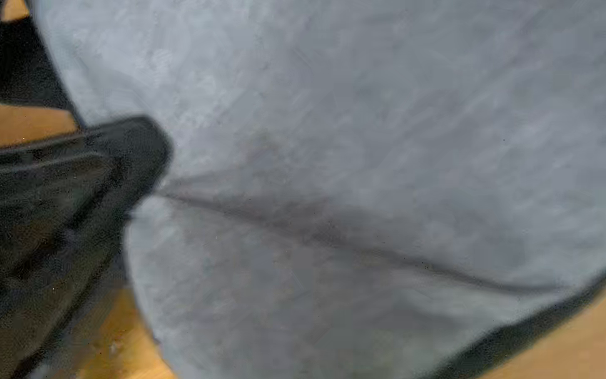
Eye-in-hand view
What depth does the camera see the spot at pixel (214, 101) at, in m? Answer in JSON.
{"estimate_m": 0.106}
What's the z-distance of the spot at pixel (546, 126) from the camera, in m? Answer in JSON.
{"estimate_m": 0.104}
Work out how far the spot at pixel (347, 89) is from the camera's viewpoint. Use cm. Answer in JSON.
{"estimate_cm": 10.4}
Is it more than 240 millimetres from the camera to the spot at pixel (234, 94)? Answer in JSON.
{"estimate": false}
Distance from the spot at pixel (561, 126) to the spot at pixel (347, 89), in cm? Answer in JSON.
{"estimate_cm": 4.7}
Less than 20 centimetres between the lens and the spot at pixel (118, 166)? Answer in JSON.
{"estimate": true}
